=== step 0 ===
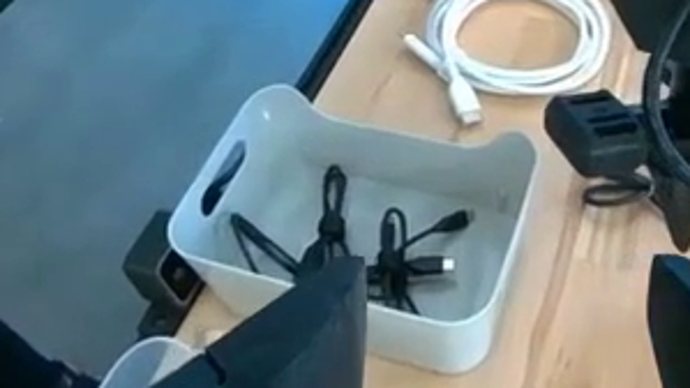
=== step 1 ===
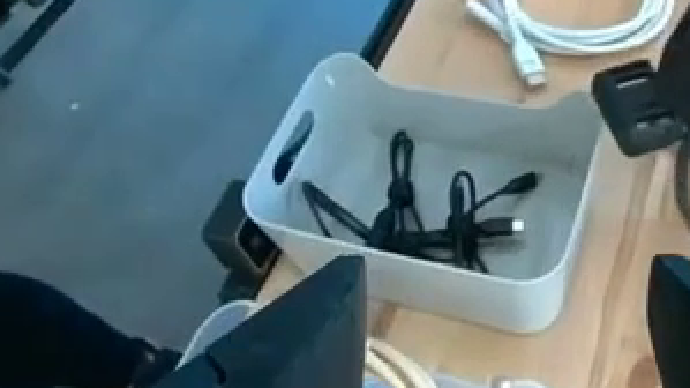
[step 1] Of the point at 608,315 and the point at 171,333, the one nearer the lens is the point at 608,315.
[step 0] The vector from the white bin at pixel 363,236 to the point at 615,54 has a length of 265 millimetres.
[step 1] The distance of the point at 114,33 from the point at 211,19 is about 284 millimetres.
